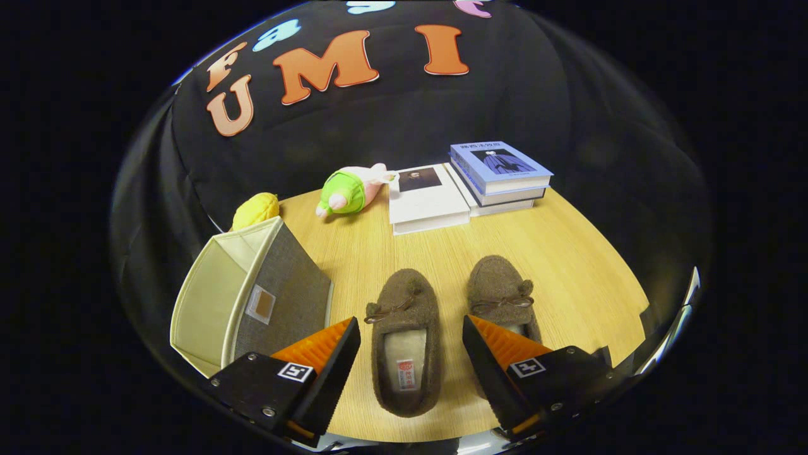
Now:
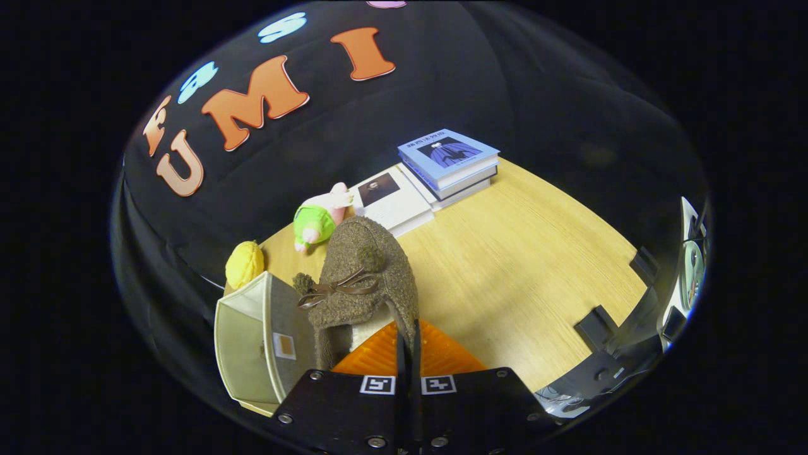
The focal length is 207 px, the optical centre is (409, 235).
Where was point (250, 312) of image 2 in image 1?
[239, 259]
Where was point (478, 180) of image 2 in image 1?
[523, 197]
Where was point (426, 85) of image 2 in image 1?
[495, 95]
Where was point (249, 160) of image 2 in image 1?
[300, 118]
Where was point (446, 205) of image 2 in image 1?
[484, 214]
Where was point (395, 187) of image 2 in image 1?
[437, 182]
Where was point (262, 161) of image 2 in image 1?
[311, 123]
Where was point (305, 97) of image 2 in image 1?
[375, 75]
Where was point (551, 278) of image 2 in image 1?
[569, 311]
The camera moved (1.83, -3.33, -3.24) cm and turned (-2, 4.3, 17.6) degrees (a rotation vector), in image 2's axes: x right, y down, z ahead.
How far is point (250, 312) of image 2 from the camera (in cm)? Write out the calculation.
Same point in image 1: (239, 259)
Lens distortion: too large to triangulate
Estimated depth ≈ 28.2 cm
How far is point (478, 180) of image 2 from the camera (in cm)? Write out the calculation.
Same point in image 1: (523, 197)
Lens distortion: too large to triangulate
Estimated depth ≈ 41.9 cm
